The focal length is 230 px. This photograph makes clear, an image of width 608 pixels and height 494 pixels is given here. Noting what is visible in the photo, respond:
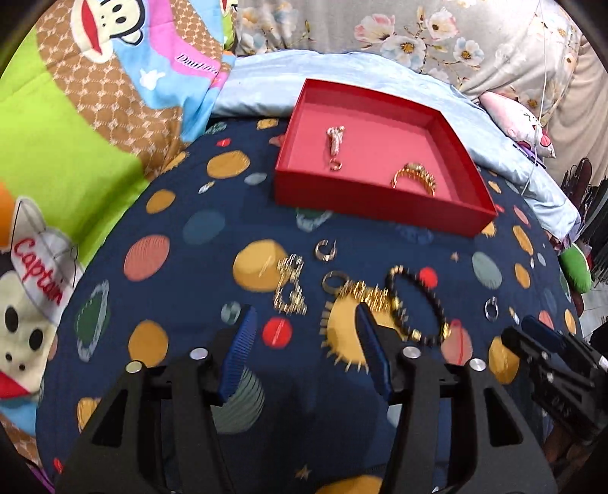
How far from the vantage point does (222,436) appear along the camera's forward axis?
0.333ft

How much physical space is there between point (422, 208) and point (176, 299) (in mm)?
230

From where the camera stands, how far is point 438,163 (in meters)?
0.299

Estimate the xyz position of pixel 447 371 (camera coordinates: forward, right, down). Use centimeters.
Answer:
(6.5, 5.3, 4.6)

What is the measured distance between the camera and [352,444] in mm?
106

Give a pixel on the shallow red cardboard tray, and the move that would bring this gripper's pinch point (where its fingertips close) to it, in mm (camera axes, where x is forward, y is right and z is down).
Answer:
[380,207], offset (80, 72, -72)

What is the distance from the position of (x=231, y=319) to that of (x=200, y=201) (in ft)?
0.446

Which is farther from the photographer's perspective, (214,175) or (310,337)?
(214,175)

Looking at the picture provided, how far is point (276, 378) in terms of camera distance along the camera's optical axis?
0.132 meters

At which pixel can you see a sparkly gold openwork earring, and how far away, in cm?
(291, 289), 17.3 cm

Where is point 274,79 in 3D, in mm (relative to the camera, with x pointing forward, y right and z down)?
(434, -67, -385)

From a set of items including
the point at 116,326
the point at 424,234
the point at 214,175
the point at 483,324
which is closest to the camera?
the point at 116,326

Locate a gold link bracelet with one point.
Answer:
[415, 174]

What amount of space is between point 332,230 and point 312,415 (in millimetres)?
153

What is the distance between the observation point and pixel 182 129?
300mm

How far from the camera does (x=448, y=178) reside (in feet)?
0.935

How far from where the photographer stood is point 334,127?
1.025 ft

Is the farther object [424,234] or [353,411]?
[424,234]

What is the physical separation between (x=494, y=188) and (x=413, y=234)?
0.973 feet

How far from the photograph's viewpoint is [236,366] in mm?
81
